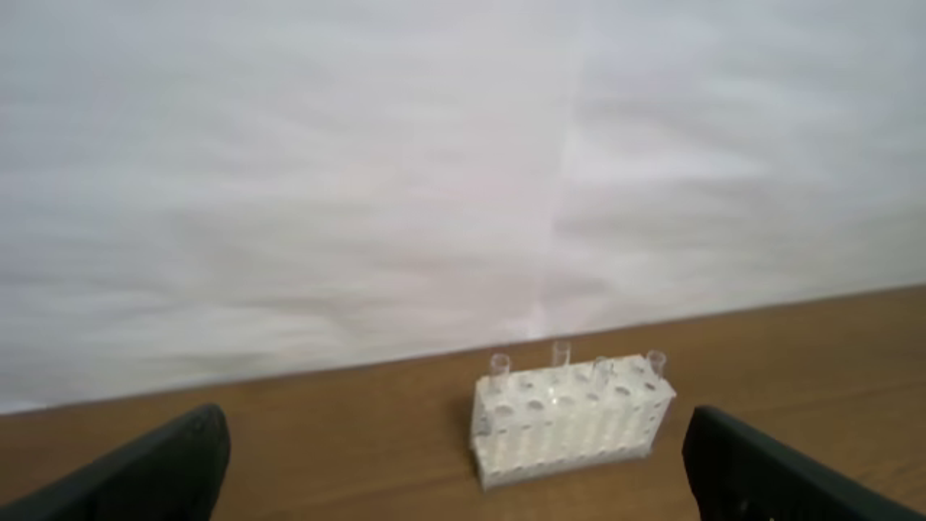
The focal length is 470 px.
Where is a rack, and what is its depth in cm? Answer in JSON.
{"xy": [570, 420], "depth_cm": 41.4}
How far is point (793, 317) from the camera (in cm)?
68.8
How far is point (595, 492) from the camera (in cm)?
43.9
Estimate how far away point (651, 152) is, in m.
0.51
